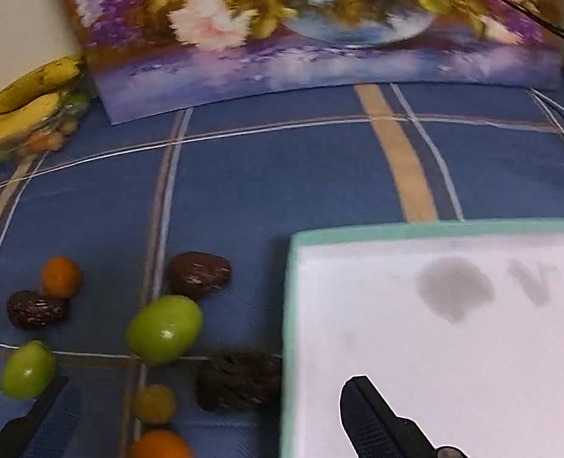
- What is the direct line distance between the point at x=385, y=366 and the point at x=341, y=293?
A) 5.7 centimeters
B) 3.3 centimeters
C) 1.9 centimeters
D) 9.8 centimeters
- A)
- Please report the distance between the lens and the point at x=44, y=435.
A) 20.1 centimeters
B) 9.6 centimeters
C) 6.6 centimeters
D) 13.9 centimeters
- C)
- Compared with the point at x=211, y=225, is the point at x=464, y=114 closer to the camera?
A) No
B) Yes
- A)
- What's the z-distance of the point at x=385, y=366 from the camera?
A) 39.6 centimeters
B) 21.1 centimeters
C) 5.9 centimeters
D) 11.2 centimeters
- B)
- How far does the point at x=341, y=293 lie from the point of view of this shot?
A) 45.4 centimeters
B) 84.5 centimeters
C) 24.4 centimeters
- C)
